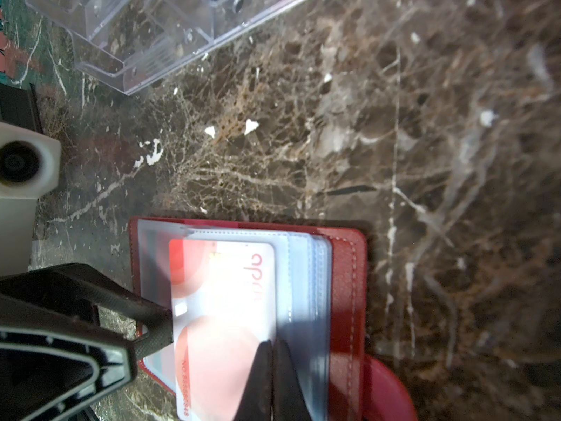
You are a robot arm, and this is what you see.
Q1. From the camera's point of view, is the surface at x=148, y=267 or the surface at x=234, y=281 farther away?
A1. The farther one is the surface at x=148, y=267.

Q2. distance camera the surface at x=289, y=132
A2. Close to 9.9 cm.

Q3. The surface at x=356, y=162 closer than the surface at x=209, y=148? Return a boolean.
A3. true

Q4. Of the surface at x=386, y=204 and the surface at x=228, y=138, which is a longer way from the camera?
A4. That would be the surface at x=228, y=138.

